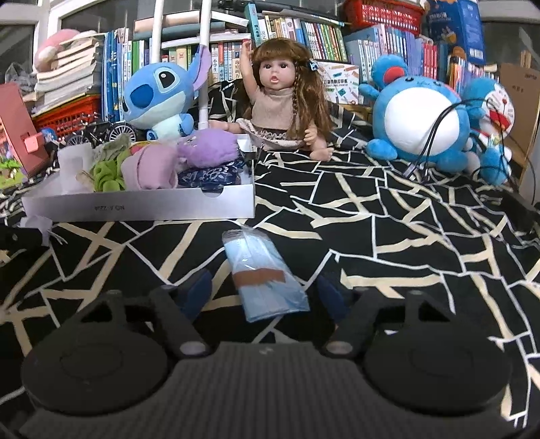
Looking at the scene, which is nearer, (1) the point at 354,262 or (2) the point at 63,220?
(1) the point at 354,262

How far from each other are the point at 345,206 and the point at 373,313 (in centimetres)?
20.4

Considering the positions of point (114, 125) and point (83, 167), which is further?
point (114, 125)

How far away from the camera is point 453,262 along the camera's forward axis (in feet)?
0.581

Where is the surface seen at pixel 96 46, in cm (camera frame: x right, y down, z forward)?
(-40.7, -40.1, 38.9)

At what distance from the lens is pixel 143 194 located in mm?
213

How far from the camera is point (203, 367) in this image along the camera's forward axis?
48 millimetres

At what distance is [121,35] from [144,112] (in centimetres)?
24.7

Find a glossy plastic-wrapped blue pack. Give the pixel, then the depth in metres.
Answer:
(267,274), 0.151 metres

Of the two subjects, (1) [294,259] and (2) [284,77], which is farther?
(2) [284,77]

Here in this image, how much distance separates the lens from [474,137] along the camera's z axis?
1.262ft

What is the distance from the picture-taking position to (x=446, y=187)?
1.082 feet

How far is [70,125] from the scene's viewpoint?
43.6 centimetres

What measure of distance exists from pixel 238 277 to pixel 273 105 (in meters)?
0.362

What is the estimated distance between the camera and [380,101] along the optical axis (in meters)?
0.413

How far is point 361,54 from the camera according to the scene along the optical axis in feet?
1.540

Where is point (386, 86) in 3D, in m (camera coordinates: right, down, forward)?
(0.239, -0.257, 0.415)

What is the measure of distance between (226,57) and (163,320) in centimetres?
56.4
